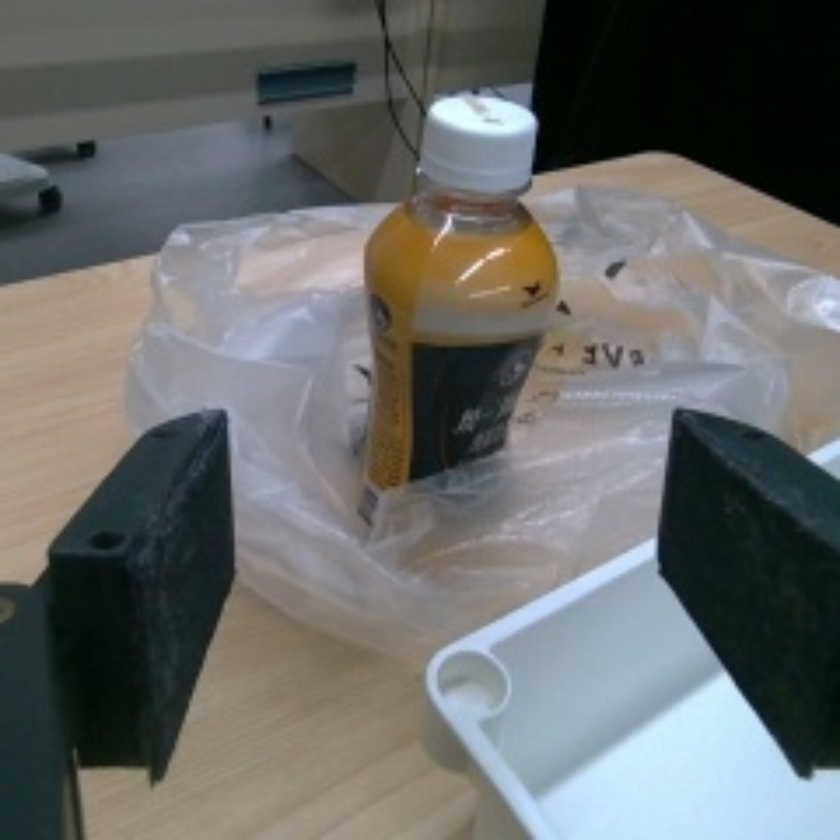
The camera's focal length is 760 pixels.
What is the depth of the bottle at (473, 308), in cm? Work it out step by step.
Real size ≈ 5.5 cm
Edge pixels: (368, 307), (557, 310)
Apparent size = √((557 - 368)² + (310 - 307)²) = 189 px
Depth = focal length × real size / apparent size = 760 × 5.5 / 189 = 22.1 cm
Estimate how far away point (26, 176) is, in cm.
168.5
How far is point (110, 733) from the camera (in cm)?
7.3
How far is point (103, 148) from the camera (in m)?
2.07
